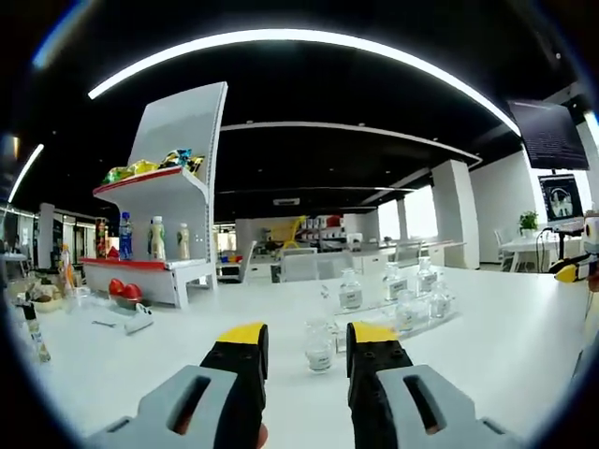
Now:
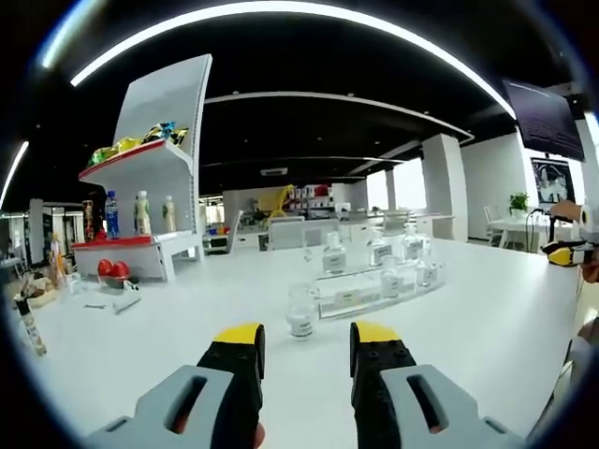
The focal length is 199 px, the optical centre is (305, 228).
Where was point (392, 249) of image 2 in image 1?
[407, 283]
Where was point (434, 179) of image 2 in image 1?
[445, 206]
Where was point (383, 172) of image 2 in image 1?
[394, 201]
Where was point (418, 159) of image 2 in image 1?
[429, 187]
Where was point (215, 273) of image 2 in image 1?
[228, 302]
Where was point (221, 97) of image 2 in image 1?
[236, 125]
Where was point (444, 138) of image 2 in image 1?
[453, 164]
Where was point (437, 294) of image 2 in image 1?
[450, 324]
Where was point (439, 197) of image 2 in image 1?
[450, 224]
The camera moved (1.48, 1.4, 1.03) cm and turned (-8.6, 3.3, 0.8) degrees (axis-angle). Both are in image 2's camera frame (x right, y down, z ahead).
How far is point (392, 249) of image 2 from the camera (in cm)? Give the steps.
In image 1: (407, 283)
Lens distortion: too large to triangulate
Depth by eye: about 43.4 cm
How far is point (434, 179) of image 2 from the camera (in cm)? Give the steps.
In image 1: (445, 206)
Lens distortion: too large to triangulate
Depth by eye: about 369.4 cm
